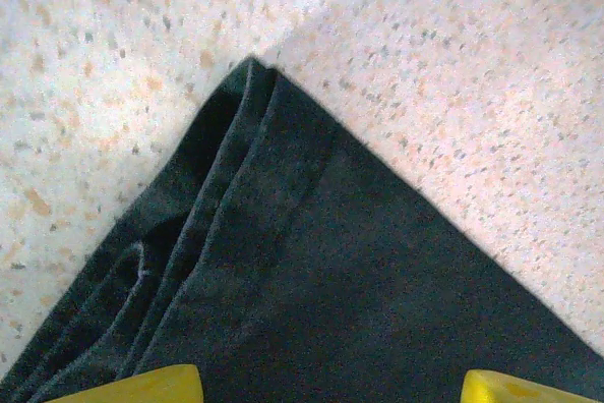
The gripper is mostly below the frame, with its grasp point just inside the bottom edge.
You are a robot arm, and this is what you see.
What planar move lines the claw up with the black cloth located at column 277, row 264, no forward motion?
1.9 cm left and 0.4 cm up
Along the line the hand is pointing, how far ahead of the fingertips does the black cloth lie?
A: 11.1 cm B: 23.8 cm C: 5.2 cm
C
